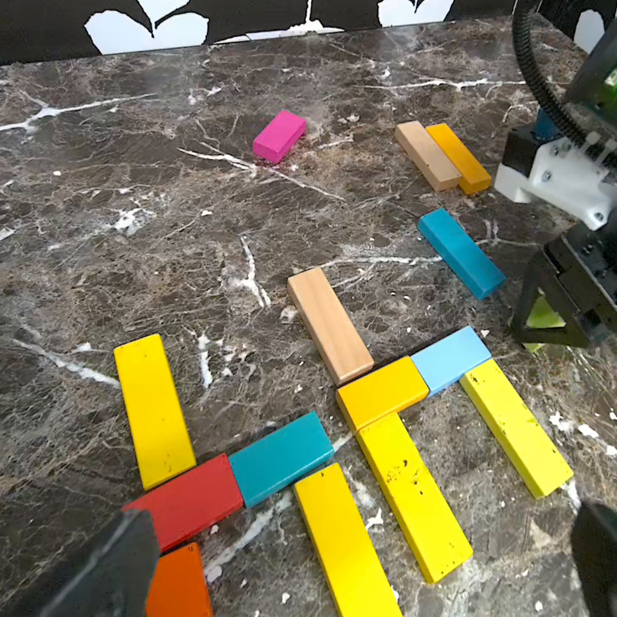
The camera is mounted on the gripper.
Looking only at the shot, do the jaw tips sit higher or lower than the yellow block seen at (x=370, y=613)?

The jaw tips are higher in the shot.

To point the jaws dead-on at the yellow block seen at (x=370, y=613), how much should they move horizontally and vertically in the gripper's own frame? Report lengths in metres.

It's 0.01 m to the right and 0.16 m down in the gripper's frame.

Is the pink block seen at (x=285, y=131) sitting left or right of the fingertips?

I'd say left.

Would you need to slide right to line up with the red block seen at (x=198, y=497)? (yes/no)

No.

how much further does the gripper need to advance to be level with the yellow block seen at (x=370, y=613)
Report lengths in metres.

The yellow block seen at (x=370, y=613): 0.07 m.

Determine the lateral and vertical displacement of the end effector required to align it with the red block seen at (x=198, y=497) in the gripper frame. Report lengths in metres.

In the gripper frame, pointing the fingers straight at the red block seen at (x=198, y=497) calls for a shift of 0.09 m to the left and 0.13 m down.

